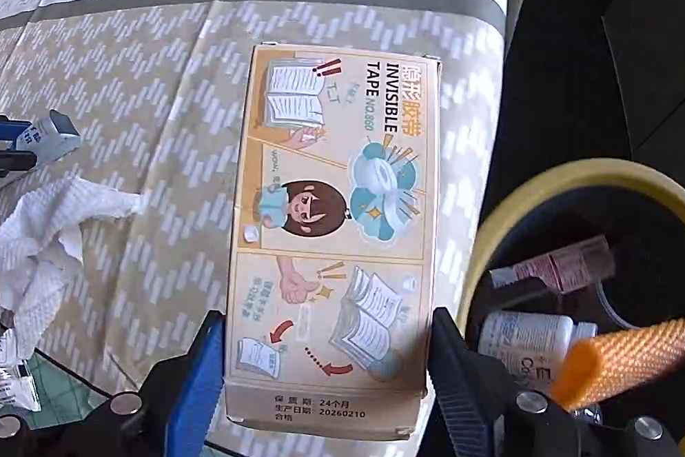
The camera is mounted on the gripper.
Query: Depth of the small crumpled packet at (1,374) from the viewer?
Options: 8.0 inches | 4.5 inches
Result: 8.0 inches
Query: Which sits further from the lens, the white bottle at (526,336) or the small pink carton at (560,267)?
Options: the small pink carton | the white bottle
Result: the small pink carton
Query: Can the hand, opened 1 inch, get around the flat invisible-tape box at (336,233)?
Options: Yes | No
Result: No
Query: The flat invisible-tape box at (336,233) or the sachet at (52,133), farther from camera?
Options: the sachet | the flat invisible-tape box
Result: the sachet
